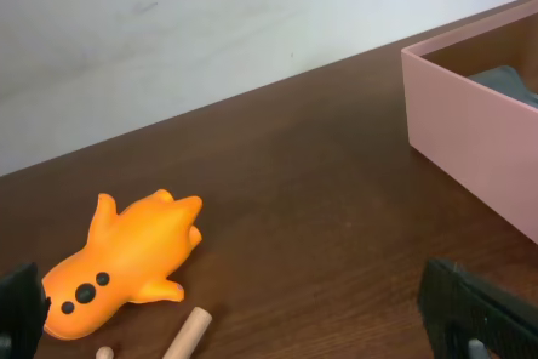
sideways offset the orange toy vs gripper
1: 0.073 m to the right
2: 0.073 m to the left
2: 0.073 m to the left
How far ahead of the fingertips is the orange toy, measured along the gripper's pointing direction?
1: 0.844 m
2: 0.497 m
3: 0.293 m
4: 0.172 m
4: 0.172 m
